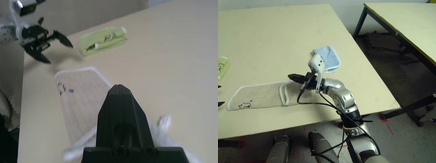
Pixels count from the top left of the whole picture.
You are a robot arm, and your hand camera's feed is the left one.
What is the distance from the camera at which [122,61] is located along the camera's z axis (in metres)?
0.35

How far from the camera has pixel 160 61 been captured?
315 millimetres

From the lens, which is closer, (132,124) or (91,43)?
(132,124)

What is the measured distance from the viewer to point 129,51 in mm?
386

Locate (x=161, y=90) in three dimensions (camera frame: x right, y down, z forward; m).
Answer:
(0.101, 0.018, 0.250)

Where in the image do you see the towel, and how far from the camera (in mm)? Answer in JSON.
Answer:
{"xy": [85, 111], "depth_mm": 246}

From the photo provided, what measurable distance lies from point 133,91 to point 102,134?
19.4 centimetres

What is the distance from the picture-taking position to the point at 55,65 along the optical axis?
44.5 cm

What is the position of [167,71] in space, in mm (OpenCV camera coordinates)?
(129, -22, 286)

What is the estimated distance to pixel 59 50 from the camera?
20.77 inches

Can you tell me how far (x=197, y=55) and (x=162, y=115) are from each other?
0.19m

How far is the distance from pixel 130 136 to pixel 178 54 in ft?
1.00

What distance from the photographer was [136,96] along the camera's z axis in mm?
252

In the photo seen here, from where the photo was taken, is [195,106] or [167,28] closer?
[195,106]

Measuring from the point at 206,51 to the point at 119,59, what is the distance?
8.11 inches

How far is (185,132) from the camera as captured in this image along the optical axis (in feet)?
0.60

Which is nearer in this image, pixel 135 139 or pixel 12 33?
pixel 135 139

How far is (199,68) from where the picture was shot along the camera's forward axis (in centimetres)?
27.0
